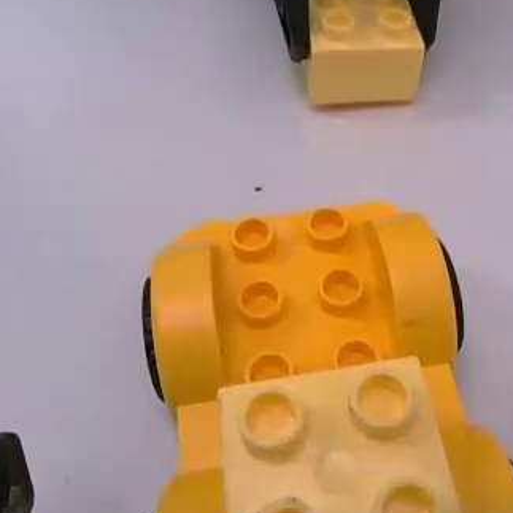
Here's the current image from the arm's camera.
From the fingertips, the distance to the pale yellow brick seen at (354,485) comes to 0.4 inches.
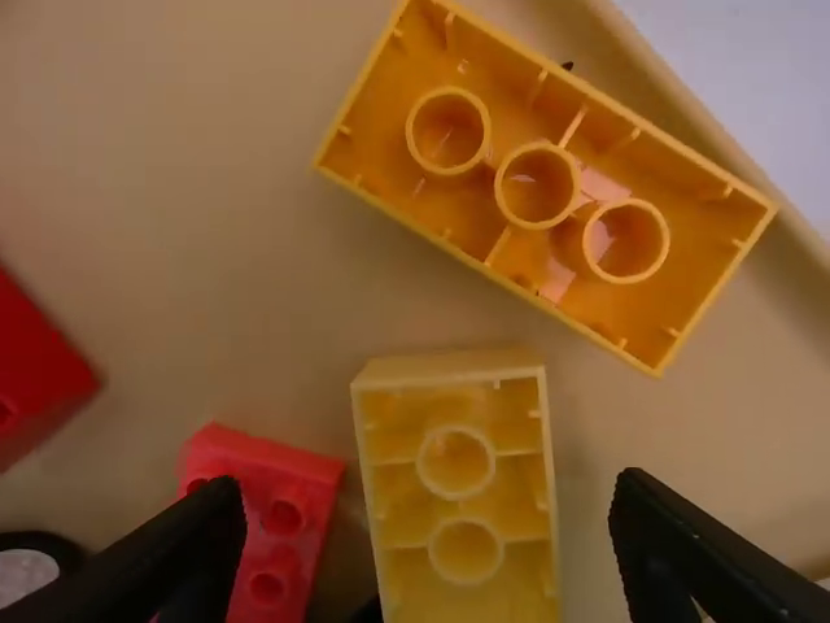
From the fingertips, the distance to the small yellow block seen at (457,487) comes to 0.6 inches.
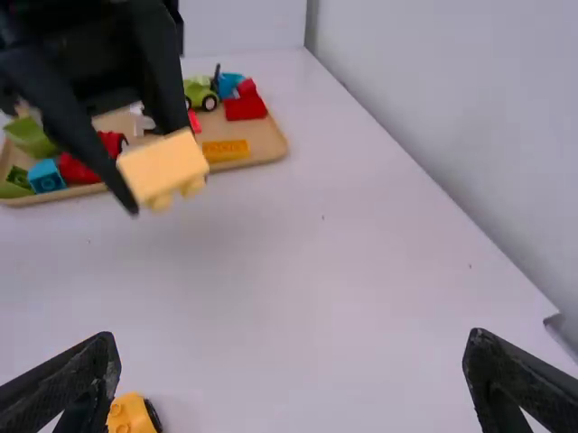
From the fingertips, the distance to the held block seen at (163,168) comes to 3.8 inches.
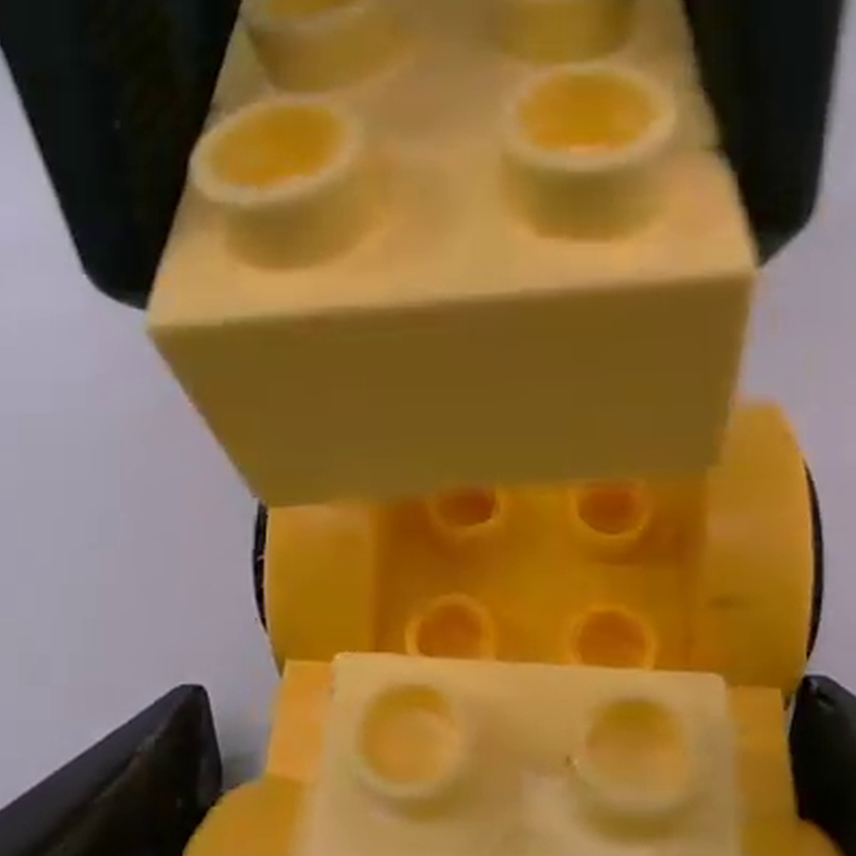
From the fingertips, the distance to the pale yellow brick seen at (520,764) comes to 1.4 inches.
